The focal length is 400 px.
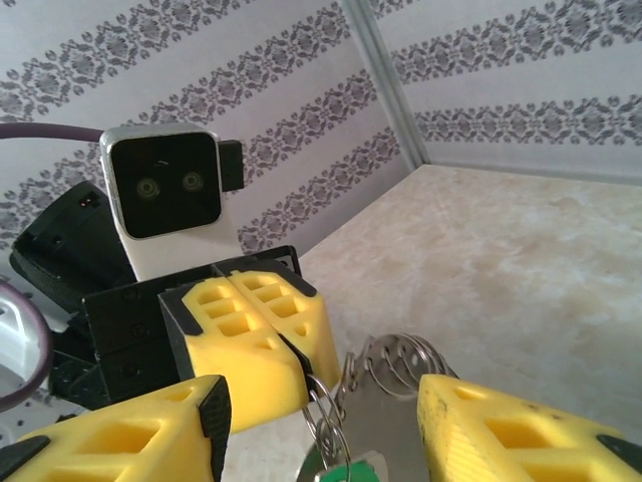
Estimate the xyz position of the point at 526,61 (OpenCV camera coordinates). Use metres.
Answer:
(0.299, -0.268, 0.570)

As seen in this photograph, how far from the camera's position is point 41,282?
22.6 cm

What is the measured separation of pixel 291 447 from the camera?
17.07 inches

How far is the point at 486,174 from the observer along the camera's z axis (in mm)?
710

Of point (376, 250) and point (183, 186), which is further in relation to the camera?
point (376, 250)

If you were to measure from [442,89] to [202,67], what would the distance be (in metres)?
0.441

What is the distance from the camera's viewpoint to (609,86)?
49.7cm

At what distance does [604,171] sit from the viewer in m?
0.568

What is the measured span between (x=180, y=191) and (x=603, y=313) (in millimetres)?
413

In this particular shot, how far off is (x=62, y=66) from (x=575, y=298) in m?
0.768

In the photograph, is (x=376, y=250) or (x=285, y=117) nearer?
(x=376, y=250)

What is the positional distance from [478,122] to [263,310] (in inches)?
27.54

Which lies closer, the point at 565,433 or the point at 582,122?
the point at 565,433

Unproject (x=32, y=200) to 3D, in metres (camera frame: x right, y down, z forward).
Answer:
(-0.448, -0.070, 0.606)

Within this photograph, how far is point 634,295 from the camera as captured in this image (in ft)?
1.261

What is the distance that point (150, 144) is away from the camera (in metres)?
0.151

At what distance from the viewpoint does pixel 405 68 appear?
2.578ft
